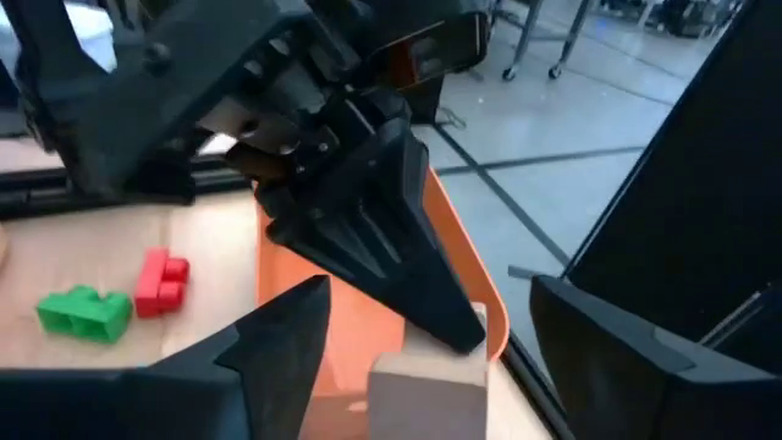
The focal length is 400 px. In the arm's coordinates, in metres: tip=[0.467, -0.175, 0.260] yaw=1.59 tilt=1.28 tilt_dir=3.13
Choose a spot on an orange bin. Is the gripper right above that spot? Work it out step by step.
Orange bin: at (364, 325)
Going straight down, the gripper lands at: (418, 352)
Offset right in the image ≈ -0.017 m
Offset up in the image ≈ 0.178 m
Image right, in the arm's axes = (cos(yaw), sin(yaw)) = (cos(1.59), sin(1.59)) = (-0.019, 1.000)
Image up, in the arm's axes = (-sin(yaw), cos(yaw)) = (-1.000, -0.019)
Move = offset right * image right + offset up * image up = -0.017 * (-0.019, 1.000) + 0.178 * (-1.000, -0.019) = (-0.178, -0.020) m
Goal = tip + move = (0.467, -0.175) + (-0.178, -0.020) = (0.289, -0.195) m
Distance to move = sqrt((-0.178)^2 + (-0.020)^2) = 0.179 m
Lined up (within 0.02 m)? 0.179 >= 0.02, so no
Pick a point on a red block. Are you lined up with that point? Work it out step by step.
Red block: at (159, 297)
Going straight down, the gripper lands at: (418, 352)
Offset right in the image ≈ -0.210 m
Offset up in the image ≈ 0.173 m
Image right, in the arm's axes = (cos(yaw), sin(yaw)) = (cos(1.59), sin(1.59)) = (-0.019, 1.000)
Image up, in the arm's axes = (-sin(yaw), cos(yaw)) = (-1.000, -0.019)
Move = offset right * image right + offset up * image up = -0.210 * (-0.019, 1.000) + 0.173 * (-1.000, -0.019) = (-0.169, -0.213) m
Goal = tip + move = (0.467, -0.175) + (-0.169, -0.213) = (0.298, -0.388) m
Distance to move = sqrt((-0.169)^2 + (-0.213)^2) = 0.272 m
Lined up (within 0.02 m)? 0.272 >= 0.02, so no
